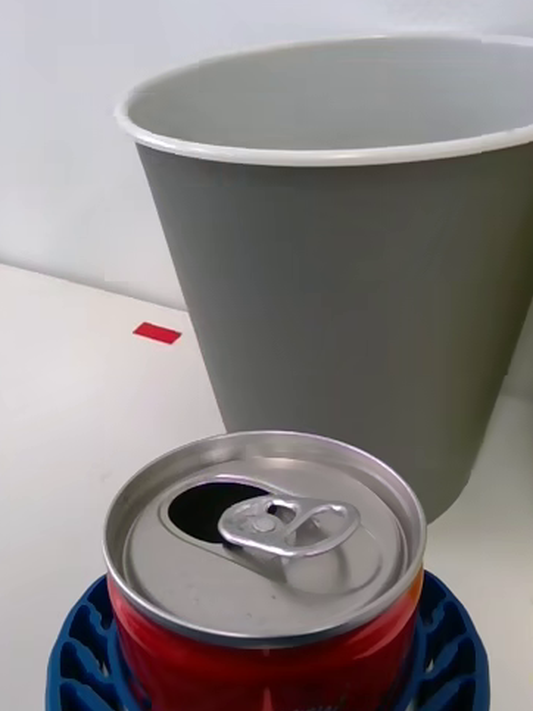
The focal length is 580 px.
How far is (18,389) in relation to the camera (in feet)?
1.546

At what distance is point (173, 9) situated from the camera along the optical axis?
0.395 meters

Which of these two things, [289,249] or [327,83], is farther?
[327,83]

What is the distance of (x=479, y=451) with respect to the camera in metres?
0.349

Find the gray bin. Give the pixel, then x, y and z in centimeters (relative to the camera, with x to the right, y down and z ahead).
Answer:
(373, 258), at (3.7, -3.4, 20.3)

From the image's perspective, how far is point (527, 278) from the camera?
0.247 m

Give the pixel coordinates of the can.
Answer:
(265,596)

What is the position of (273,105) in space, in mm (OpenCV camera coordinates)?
(4, -143, 336)

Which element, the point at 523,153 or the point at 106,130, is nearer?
the point at 523,153

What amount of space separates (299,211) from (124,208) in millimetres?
363

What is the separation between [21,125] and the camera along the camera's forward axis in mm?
527

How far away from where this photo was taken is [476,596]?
29.7cm

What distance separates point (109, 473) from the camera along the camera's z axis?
0.389 metres

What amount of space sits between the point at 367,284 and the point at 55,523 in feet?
0.851

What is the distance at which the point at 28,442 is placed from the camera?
0.419m

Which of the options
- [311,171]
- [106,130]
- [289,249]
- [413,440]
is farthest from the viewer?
[106,130]

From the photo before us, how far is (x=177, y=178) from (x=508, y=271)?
0.430 ft

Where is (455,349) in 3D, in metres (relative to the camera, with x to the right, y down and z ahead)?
(0.079, -0.002, 0.242)

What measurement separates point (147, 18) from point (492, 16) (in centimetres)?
23.1
